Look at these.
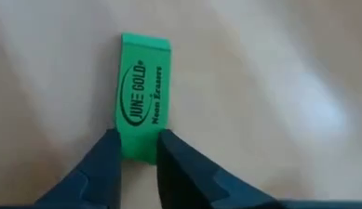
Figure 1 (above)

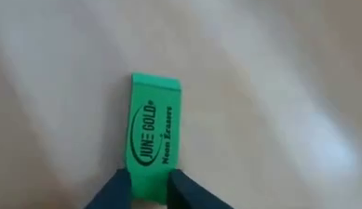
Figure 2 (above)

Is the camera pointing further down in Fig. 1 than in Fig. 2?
Yes
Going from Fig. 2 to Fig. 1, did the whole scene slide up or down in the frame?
Up
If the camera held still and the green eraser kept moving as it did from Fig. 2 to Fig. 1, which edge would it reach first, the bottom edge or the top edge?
The top edge
